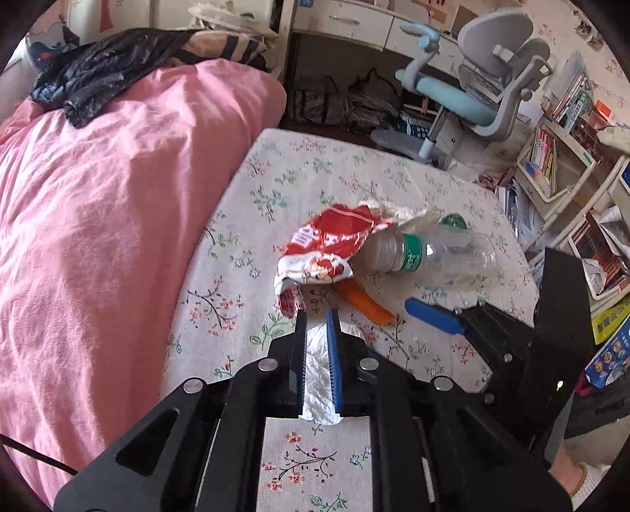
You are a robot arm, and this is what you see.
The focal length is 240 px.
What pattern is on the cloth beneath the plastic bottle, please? Small flowers and leafy sprigs
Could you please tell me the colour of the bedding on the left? Pink
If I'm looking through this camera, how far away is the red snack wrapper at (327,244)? It's roughly 0.194 meters from the lens.
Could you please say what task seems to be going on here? Picking up litter with a gripper
